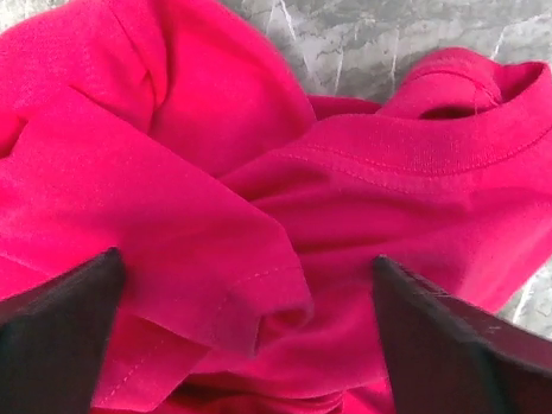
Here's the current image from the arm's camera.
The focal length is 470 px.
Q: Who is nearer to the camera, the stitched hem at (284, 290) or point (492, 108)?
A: The stitched hem at (284, 290).
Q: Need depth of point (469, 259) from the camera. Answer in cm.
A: About 15.6 centimetres.
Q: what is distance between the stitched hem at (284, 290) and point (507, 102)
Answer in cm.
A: About 11.2 centimetres.
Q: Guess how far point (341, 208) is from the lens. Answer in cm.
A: About 15.3 centimetres.
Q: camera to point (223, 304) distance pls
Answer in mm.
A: About 142 millimetres.
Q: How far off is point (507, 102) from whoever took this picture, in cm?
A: About 17.6 centimetres.
